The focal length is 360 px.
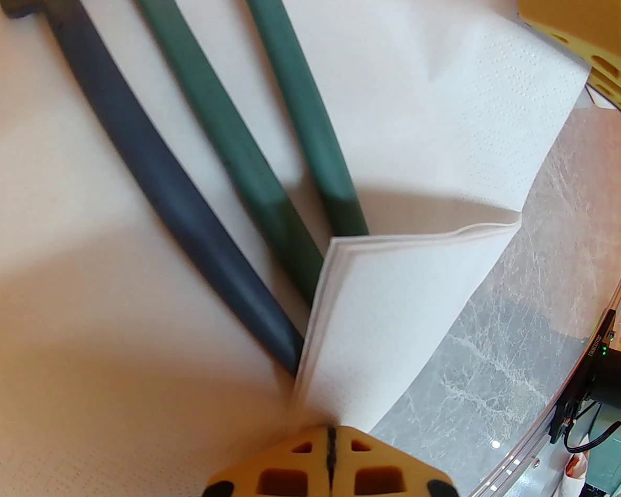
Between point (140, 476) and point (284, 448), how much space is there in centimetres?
3.8

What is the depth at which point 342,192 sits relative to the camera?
7.9cm

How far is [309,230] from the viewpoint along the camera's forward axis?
0.080m

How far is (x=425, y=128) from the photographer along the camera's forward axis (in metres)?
0.093

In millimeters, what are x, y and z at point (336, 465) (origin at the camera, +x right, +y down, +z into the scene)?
(5, 47, 66)

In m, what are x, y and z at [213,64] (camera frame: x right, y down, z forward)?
(-0.020, -0.038, 0.063)

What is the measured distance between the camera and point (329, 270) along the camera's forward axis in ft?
0.206

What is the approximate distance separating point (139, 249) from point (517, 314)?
0.507 feet

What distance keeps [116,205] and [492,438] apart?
0.206m

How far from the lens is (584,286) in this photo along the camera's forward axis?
0.689 ft

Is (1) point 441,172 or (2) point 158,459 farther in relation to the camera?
(1) point 441,172

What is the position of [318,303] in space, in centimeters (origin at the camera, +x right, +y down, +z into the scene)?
(0.1, 1.0, 6.6)

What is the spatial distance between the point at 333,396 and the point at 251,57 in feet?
0.262

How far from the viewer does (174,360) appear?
0.220ft

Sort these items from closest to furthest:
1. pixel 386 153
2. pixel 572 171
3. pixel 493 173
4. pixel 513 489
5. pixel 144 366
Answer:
pixel 144 366 < pixel 386 153 < pixel 493 173 < pixel 572 171 < pixel 513 489

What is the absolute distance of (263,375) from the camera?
0.257 ft

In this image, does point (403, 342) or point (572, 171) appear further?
point (572, 171)

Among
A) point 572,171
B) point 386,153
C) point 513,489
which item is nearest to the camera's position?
point 386,153

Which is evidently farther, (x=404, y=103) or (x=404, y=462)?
(x=404, y=103)

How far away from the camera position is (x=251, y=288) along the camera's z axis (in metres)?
0.071

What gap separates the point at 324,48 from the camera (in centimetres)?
7.4

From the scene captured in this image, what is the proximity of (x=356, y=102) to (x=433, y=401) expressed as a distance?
0.104 m
